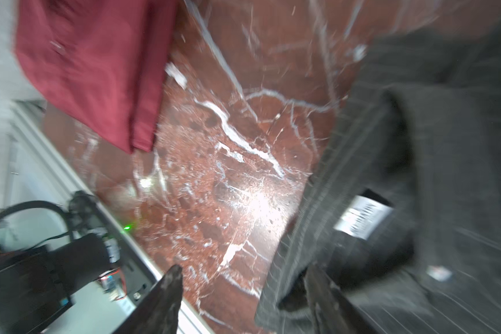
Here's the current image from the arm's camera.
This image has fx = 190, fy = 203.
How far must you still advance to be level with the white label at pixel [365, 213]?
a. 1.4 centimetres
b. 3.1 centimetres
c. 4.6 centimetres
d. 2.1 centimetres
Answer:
c.
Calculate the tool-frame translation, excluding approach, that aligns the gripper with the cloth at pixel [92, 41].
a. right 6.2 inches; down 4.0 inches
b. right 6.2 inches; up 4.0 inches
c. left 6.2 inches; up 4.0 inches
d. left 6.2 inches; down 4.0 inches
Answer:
c.
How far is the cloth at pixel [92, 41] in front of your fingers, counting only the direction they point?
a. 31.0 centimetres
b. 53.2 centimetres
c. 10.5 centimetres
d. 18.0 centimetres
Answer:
d.
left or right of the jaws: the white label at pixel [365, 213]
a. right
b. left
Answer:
a.
